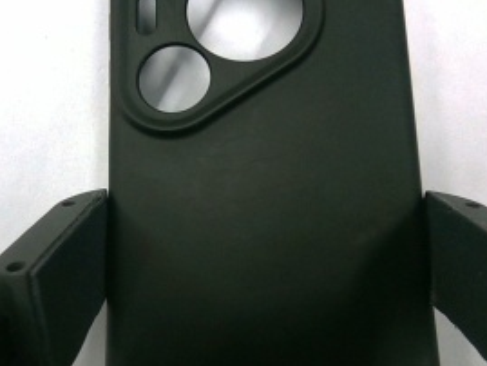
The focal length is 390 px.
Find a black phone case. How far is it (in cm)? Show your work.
Pixel: (267, 263)
Edges: (111, 184), (419, 184)
Apparent span = 419 - 111 = 308 px
Physical span ~ 6.8 cm
Depth = focal length * physical span / apparent span = 390 * 6.8 / 308 = 8.6 cm
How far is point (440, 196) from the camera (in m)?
0.083
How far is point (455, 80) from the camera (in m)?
0.109
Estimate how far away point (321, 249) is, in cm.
8.4
